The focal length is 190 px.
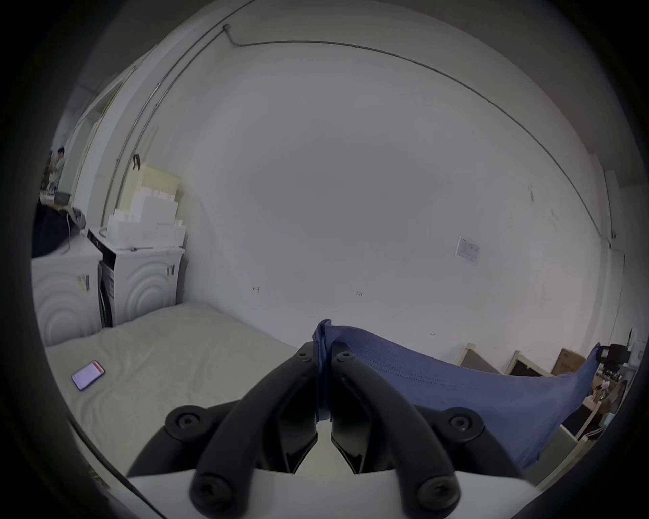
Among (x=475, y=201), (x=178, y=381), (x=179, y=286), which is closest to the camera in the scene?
(x=178, y=381)

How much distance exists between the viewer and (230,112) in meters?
1.164

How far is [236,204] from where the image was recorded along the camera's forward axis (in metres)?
1.197

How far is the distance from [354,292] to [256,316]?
673mm

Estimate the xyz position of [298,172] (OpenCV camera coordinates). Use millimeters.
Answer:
(-175, -576, 1159)

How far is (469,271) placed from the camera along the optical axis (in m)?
1.109

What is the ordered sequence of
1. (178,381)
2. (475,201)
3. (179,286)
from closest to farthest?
(178,381) → (475,201) → (179,286)

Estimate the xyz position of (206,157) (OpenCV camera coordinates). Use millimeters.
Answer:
(-951, -819, 1198)

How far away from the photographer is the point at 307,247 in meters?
1.178

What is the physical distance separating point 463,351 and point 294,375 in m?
1.590

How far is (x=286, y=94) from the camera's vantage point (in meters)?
1.127

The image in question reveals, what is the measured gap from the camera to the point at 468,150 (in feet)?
3.451

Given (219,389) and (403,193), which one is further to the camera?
(403,193)

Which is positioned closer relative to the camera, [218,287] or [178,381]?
[178,381]

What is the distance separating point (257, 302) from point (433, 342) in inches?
49.55

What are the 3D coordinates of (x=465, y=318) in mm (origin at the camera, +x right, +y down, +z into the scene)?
(1032, 431, 1120)

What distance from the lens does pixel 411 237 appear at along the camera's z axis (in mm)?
1132

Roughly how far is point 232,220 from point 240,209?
98 mm

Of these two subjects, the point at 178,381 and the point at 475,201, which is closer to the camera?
the point at 178,381

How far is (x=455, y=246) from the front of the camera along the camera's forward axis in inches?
43.73

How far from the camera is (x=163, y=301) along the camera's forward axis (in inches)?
38.78

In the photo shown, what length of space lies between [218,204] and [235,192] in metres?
0.156

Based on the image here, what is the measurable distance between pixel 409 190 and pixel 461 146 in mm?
661
